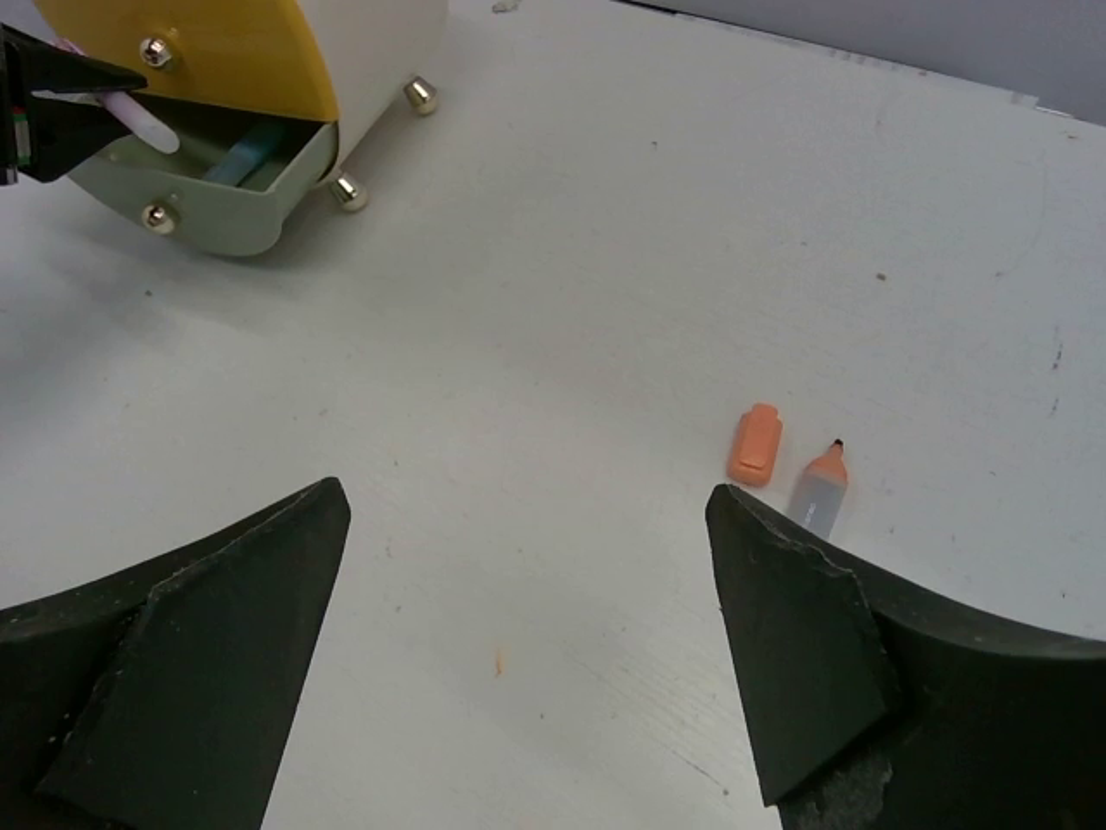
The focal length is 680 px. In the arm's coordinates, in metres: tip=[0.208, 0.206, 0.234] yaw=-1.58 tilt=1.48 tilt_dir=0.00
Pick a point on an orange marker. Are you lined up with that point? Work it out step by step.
Orange marker: pixel (754, 450)
Going straight down, the gripper lands at: (594, 704)
Gap right in the image ≈ 0.093 m
Gap up in the image ≈ 0.126 m
Image right, in the arm's axes = (cos(yaw), sin(yaw)) = (cos(-1.58), sin(-1.58)) = (-0.009, -1.000)
Image up, in the arm's axes = (-sin(yaw), cos(yaw)) = (1.000, -0.009)
Move = gap right × image right + gap up × image up = 0.093 × (-0.009, -1.000) + 0.126 × (1.000, -0.009) = (0.125, -0.094) m
Target = tip + move = (0.208, 0.206) + (0.125, -0.094) = (0.333, 0.112) m
Distance to move = √(0.125² + (-0.094)²) = 0.156 m
Lined up (within 0.02 m)? 0.156 ≥ 0.02, so no
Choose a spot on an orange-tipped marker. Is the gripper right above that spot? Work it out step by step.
Orange-tipped marker: pixel (823, 483)
Going straight down, the gripper lands at: (594, 704)
Gap right in the image ≈ 0.127 m
Gap up in the image ≈ 0.106 m
Image right, in the arm's axes = (cos(yaw), sin(yaw)) = (cos(-1.58), sin(-1.58)) = (-0.009, -1.000)
Image up, in the arm's axes = (-sin(yaw), cos(yaw)) = (1.000, -0.009)
Move = gap right × image right + gap up × image up = 0.127 × (-0.009, -1.000) + 0.106 × (1.000, -0.009) = (0.105, -0.128) m
Target = tip + move = (0.208, 0.206) + (0.105, -0.128) = (0.313, 0.078) m
Distance to move = √(0.105² + (-0.128)²) = 0.166 m
Lined up (within 0.02 m)? 0.166 ≥ 0.02, so no
